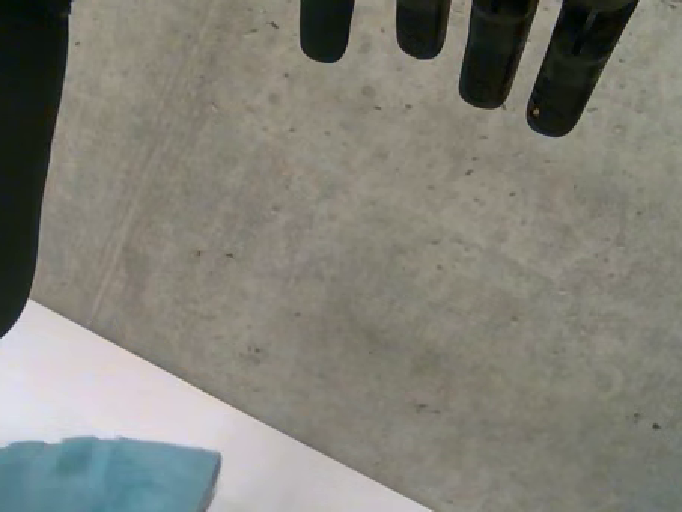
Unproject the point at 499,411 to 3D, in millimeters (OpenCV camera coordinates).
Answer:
(178, 176, 678)

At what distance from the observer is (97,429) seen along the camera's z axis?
1.850ft

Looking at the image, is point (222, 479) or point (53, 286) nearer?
point (222, 479)

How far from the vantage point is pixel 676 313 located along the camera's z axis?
64.0cm

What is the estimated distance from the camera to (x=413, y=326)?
67.7cm

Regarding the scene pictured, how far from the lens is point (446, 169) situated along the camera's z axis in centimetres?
65.1

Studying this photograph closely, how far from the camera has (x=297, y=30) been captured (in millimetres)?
651

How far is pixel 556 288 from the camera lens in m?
0.65

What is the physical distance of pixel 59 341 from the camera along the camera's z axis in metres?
0.67

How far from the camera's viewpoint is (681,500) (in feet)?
2.18

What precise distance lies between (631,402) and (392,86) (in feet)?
1.41

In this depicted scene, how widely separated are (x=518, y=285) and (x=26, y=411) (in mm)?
517

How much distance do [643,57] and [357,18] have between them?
29.2 centimetres

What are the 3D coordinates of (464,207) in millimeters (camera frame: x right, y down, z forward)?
(133, -53, 653)

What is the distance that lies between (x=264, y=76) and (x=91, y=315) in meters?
0.36

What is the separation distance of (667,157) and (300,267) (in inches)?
15.74

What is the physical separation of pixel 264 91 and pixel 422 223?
23.0 cm

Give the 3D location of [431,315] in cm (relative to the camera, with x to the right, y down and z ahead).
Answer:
(10.0, 6.7, 67.3)

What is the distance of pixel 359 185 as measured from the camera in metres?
0.67
